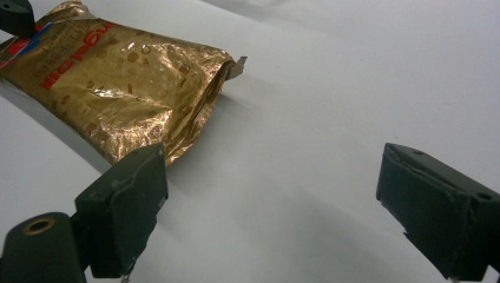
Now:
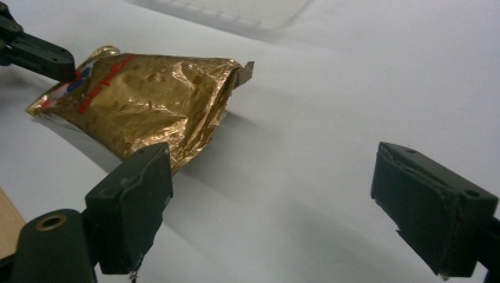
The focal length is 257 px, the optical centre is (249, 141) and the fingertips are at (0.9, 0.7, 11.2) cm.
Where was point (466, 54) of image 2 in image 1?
[459, 50]
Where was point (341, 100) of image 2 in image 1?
[329, 86]
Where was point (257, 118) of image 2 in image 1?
[241, 98]
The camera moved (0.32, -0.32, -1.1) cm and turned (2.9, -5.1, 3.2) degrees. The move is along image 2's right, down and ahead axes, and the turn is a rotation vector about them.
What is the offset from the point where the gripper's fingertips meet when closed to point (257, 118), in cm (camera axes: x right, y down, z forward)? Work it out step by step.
Match in image 1: (241, 98)
Lens distortion: small
Corrected for the turn = (241, 98) rotated by (-2.9, 5.1, -3.2) degrees = (262, 111)
Parallax in y = 111 - 118 = -7 px, too small to triangulate
Depth by eye ~ 18.6 cm
Right of the camera = (x - centre x) * depth / focal length = (257 - 249) * 18.6 / 257 = 0.6 cm
Down from the camera = (y - centre y) * depth / focal length = (118 - 141) * 18.6 / 257 = -1.7 cm
From the fingertips = (right, down, depth) - fingertips = (0.6, -1.7, 18.6) - (0.9, 0.7, 11.2) = (-0.3, -2.4, 7.4) cm
Is that point where the fingertips would close? no
